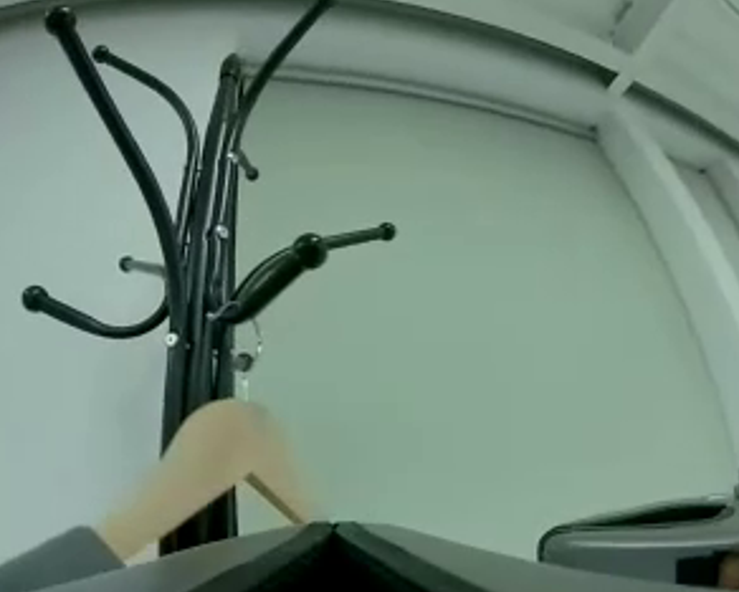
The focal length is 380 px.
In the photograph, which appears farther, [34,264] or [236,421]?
[34,264]

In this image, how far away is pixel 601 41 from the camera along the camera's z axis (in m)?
1.344

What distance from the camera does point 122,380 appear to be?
1.605ft

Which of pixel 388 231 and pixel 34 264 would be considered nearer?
pixel 388 231

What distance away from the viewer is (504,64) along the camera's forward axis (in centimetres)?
132.7

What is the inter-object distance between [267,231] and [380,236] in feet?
1.722

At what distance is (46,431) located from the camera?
1.380ft

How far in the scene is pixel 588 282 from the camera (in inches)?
43.08

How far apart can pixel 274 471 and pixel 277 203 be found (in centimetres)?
82.8

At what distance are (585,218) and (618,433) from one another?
74.6cm

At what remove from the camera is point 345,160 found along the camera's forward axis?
108.1cm

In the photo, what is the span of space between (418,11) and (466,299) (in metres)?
1.125

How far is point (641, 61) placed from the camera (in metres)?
1.418

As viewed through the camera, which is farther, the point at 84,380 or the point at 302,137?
the point at 302,137

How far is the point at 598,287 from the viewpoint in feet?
3.602

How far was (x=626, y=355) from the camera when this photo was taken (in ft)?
3.247

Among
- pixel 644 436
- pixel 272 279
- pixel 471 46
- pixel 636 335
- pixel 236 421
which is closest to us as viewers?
pixel 236 421

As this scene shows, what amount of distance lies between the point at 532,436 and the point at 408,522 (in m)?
0.345

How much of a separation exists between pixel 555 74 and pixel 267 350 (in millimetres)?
1546

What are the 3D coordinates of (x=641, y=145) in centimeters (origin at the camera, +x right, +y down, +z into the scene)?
(113.3, -64.3, 140.2)

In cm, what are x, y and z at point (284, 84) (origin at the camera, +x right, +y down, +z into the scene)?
(-27.6, -73.2, 122.0)

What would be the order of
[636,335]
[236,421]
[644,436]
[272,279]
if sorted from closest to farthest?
[236,421], [272,279], [644,436], [636,335]

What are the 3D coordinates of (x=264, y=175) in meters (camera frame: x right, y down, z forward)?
(-0.273, -0.324, 0.976)
